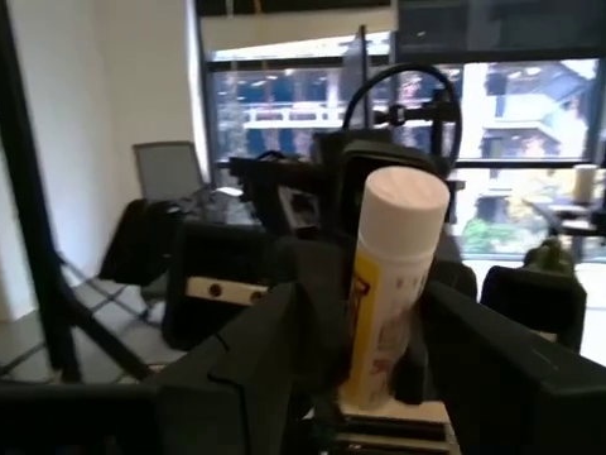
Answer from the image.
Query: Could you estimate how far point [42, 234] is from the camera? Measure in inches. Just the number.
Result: 23.3
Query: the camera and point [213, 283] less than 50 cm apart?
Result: Yes.
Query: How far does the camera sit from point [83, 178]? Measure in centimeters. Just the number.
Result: 333.5
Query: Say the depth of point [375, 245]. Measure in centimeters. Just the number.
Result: 9.1
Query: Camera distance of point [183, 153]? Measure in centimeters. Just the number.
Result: 282.1
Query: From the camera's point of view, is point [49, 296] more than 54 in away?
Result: No.
